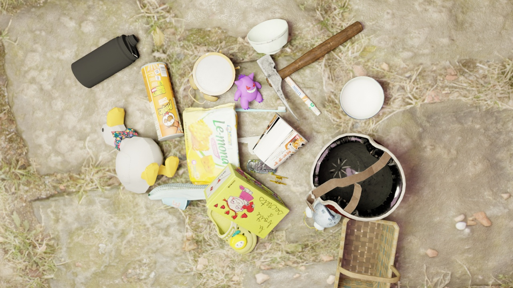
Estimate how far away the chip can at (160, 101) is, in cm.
106.9
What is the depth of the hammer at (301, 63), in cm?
101.7
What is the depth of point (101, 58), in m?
1.038
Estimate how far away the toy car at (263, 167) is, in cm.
109.2
